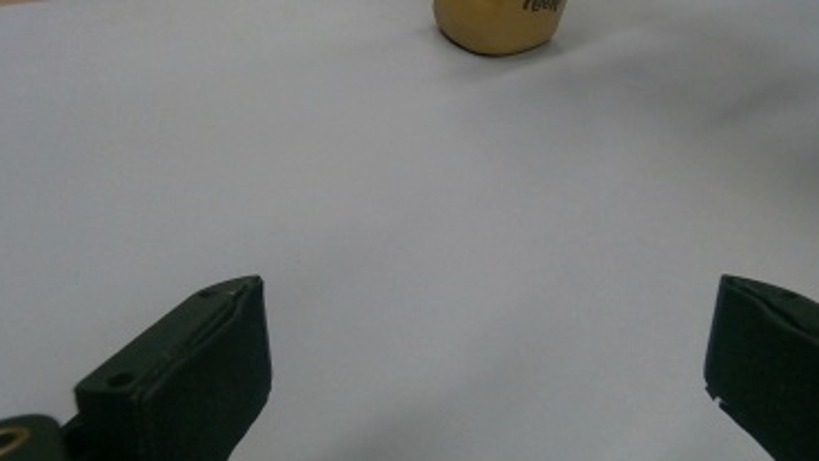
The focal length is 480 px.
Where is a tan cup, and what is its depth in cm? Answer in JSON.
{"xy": [495, 27], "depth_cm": 28.4}
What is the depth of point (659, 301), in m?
0.181
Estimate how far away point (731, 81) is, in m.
0.317
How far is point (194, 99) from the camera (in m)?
0.237
